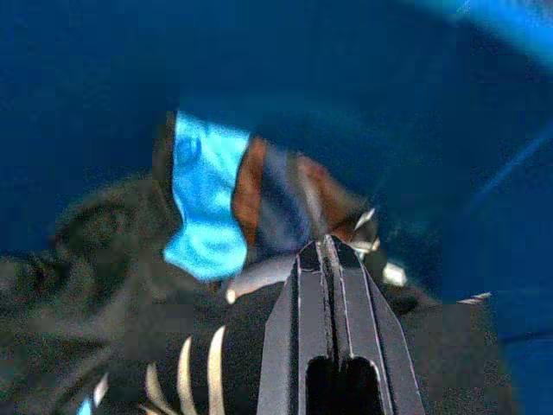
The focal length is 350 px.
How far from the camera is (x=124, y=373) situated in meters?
0.121

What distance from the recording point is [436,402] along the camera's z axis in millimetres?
100

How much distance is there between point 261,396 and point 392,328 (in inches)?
1.20

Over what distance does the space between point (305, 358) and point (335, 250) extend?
0.120 feet

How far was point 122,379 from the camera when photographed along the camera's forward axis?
121 millimetres

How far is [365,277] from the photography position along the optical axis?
0.086 meters

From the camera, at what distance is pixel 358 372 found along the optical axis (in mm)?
67

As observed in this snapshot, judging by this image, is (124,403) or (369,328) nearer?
(369,328)

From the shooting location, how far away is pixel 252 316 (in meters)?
0.106

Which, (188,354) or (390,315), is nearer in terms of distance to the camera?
(390,315)

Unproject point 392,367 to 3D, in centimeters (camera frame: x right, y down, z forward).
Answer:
(2.1, 3.0, 6.5)

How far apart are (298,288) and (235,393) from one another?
0.050 m

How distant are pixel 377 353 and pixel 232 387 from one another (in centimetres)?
5.6

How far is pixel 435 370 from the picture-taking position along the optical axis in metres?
0.095

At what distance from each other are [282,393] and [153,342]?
72 millimetres

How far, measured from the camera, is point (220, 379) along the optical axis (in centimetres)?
10.2

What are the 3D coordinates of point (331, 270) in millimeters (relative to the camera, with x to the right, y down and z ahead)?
(13, 16, 88)

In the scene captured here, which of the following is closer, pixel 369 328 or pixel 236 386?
pixel 369 328

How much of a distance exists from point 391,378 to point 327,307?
0.73 inches

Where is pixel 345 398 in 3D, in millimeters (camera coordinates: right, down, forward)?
(13, 37, 67)

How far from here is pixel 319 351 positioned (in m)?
0.065
